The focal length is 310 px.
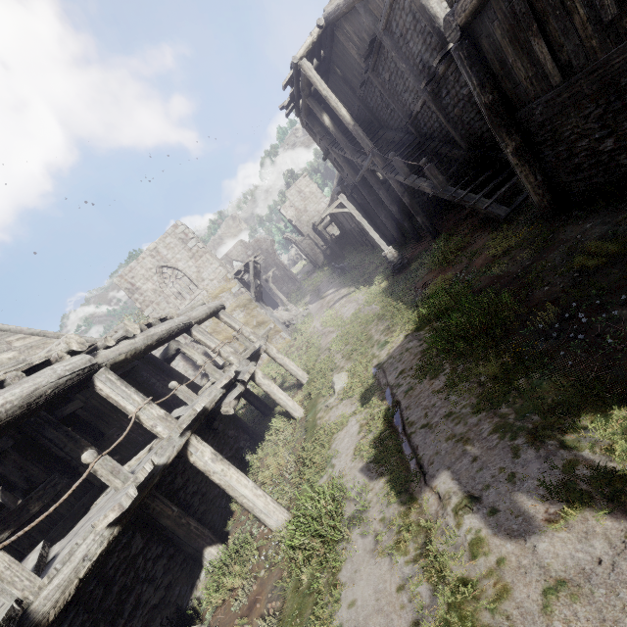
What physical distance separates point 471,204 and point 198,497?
12263 mm

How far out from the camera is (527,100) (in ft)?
21.5

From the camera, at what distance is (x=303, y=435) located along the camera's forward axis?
916 cm

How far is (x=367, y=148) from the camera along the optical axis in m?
14.8

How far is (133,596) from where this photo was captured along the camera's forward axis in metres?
5.53

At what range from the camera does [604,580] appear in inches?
88.9

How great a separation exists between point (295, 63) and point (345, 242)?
97.2 feet

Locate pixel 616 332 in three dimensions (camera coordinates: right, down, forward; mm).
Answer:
(3922, 247, 4055)

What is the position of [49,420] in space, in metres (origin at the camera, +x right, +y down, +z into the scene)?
(-5.45, 2.21, 6.47)

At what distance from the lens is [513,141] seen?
7.27m

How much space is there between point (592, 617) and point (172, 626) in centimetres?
652

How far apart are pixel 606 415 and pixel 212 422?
317 inches

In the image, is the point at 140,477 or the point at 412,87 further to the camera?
the point at 412,87

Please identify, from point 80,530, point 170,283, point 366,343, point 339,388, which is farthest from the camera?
point 170,283

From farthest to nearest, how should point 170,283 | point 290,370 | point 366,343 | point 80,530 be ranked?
point 170,283, point 290,370, point 366,343, point 80,530

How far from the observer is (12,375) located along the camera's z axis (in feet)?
16.2

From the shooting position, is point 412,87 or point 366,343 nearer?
point 366,343

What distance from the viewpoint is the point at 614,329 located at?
13.4ft

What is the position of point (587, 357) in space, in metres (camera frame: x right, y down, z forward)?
(3.57, 0.57, 4.09)

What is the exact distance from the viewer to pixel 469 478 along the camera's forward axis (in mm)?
3752

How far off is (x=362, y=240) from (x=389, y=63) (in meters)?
16.9

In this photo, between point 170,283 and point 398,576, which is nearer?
point 398,576

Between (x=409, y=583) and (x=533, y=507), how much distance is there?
147cm
